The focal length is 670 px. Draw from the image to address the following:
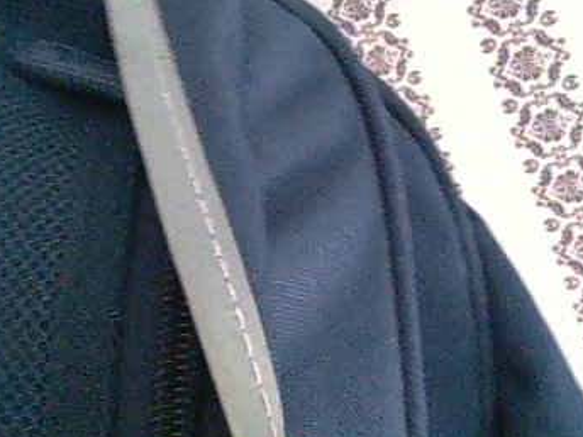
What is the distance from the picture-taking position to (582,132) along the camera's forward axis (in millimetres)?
608

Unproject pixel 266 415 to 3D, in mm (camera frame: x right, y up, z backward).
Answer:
(-3, -23, -78)

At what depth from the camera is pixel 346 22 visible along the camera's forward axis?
69.8cm

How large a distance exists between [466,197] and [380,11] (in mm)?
205

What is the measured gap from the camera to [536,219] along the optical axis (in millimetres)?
645

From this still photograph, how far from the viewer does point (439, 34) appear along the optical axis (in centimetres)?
65.3

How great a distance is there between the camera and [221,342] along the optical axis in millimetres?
81

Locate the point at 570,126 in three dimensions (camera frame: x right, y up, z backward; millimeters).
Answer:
(251, 83, -612)

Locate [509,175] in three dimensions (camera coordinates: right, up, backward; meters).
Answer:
(0.209, 0.041, -0.649)

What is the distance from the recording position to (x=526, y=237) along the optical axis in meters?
0.654

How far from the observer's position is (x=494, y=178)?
658mm

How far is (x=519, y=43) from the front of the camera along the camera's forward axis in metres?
0.619

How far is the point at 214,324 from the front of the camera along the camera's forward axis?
8.3 centimetres
